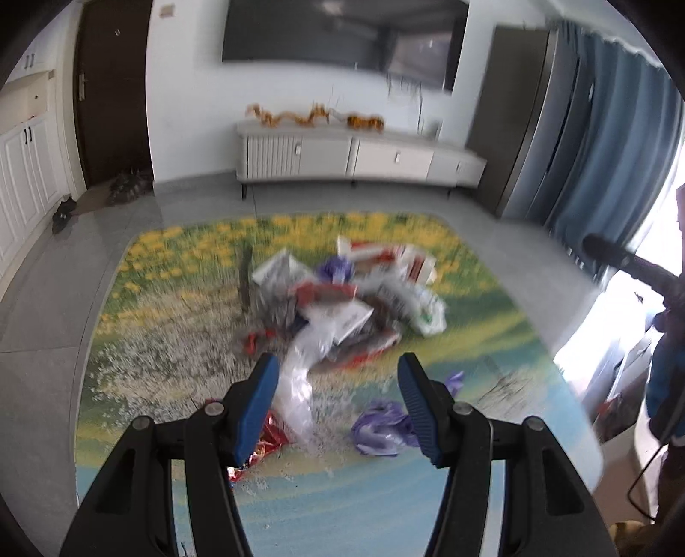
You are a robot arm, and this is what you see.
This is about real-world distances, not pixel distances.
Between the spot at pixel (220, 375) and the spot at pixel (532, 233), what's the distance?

2.477 meters

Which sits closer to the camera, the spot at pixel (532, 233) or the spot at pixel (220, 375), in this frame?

The spot at pixel (220, 375)

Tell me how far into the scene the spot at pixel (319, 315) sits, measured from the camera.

0.246 meters

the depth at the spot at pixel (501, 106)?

1.390 meters

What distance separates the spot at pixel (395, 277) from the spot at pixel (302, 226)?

0.203 meters

